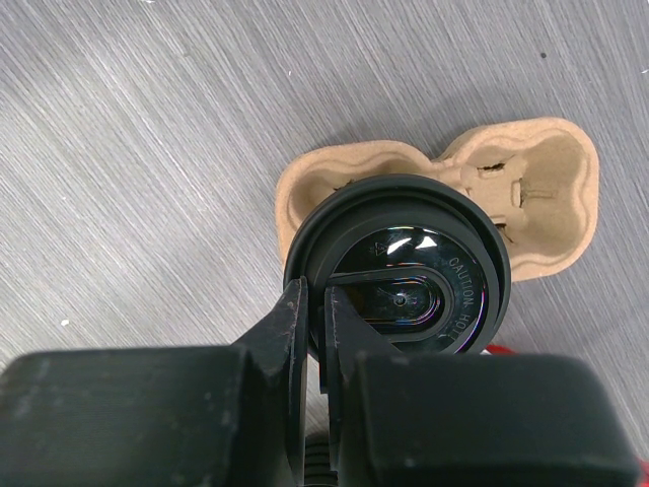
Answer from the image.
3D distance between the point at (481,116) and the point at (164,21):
239 millimeters
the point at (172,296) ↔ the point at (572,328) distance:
349 millimeters
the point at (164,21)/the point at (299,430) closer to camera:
the point at (299,430)
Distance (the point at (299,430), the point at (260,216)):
212 millimeters
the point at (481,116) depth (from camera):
306 millimeters
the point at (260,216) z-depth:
303 millimeters
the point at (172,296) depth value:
309 millimeters
